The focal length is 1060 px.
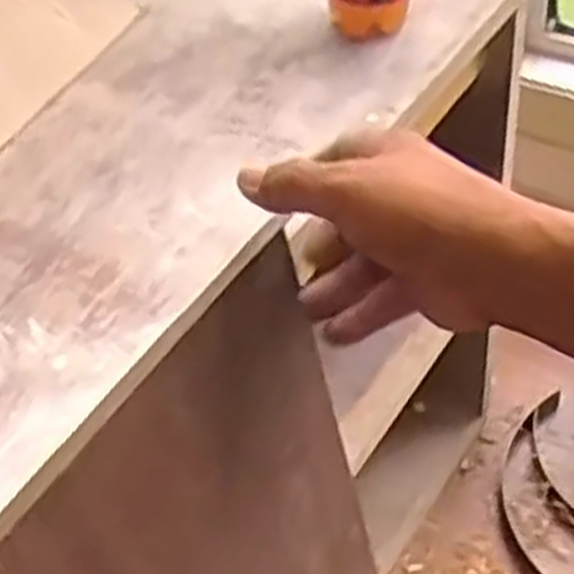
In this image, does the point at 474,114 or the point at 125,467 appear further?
the point at 474,114

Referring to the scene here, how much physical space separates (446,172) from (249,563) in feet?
0.857

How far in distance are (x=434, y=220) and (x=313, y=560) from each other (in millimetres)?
292

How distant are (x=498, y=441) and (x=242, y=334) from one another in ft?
1.924

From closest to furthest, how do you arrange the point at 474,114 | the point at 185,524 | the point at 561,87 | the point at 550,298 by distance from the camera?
the point at 550,298 < the point at 185,524 < the point at 474,114 < the point at 561,87

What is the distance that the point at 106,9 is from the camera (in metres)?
0.748

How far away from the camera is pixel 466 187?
43.9 cm

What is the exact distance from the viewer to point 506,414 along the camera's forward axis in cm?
105.5

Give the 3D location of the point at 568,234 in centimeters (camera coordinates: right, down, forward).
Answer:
(11.0, -2.0, 41.3)

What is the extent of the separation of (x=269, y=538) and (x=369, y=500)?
39.2cm

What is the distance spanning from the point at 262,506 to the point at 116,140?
234 mm

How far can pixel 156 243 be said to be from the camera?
0.579 m

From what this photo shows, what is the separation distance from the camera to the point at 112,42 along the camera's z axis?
725mm

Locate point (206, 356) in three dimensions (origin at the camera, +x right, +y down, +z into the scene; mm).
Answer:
(-39, 34, 510)

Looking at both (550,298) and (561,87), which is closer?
(550,298)

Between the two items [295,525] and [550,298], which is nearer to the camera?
[550,298]

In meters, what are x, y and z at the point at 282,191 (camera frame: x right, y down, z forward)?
(-0.002, -0.042, 0.480)

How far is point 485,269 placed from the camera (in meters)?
0.434

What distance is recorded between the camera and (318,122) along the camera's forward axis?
639 mm

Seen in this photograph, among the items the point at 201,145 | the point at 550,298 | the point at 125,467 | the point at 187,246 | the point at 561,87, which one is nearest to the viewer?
the point at 550,298

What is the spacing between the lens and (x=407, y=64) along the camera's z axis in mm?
670

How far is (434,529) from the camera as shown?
0.991 m

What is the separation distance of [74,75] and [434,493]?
53.2 cm
